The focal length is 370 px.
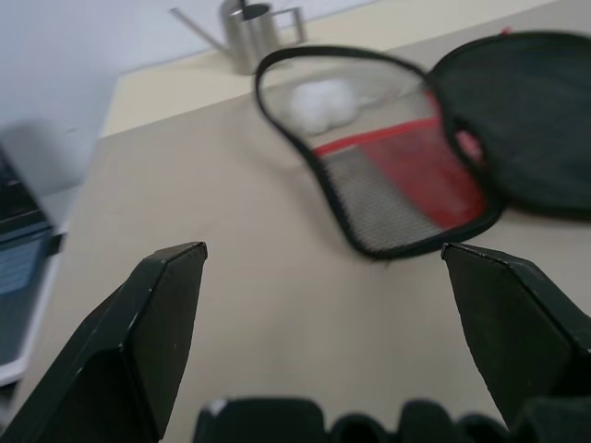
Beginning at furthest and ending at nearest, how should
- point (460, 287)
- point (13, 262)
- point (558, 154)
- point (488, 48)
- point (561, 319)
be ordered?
point (13, 262) > point (488, 48) > point (558, 154) > point (460, 287) > point (561, 319)

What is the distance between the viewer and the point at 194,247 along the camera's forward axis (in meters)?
0.096

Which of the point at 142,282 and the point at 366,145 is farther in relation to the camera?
the point at 366,145

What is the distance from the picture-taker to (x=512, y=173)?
0.856ft

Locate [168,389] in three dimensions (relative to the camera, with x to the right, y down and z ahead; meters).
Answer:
(-0.025, 0.033, 0.073)

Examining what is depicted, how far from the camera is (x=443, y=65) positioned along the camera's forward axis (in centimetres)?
39.1

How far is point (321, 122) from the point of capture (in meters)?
0.359

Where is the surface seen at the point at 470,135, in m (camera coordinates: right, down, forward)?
(0.147, -0.075, 0.306)

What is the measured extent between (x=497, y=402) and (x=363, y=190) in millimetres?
225

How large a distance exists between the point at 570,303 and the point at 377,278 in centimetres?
17.7

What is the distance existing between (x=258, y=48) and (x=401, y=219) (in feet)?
1.145

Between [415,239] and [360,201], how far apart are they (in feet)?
0.175

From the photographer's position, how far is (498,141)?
289mm

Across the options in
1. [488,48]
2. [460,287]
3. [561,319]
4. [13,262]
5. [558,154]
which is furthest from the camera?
[13,262]

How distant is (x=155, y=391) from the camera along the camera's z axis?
0.067 meters

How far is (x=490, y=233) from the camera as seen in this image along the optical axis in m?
0.247

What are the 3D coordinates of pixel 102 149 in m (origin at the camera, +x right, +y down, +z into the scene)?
(-0.248, -0.096, 0.467)

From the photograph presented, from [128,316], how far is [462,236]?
23.0 centimetres

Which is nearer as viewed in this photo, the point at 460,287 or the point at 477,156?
the point at 460,287

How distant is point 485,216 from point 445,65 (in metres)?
0.222

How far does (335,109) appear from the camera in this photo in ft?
1.162

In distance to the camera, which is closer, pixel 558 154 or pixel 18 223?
pixel 558 154

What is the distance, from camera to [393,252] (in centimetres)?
24.7
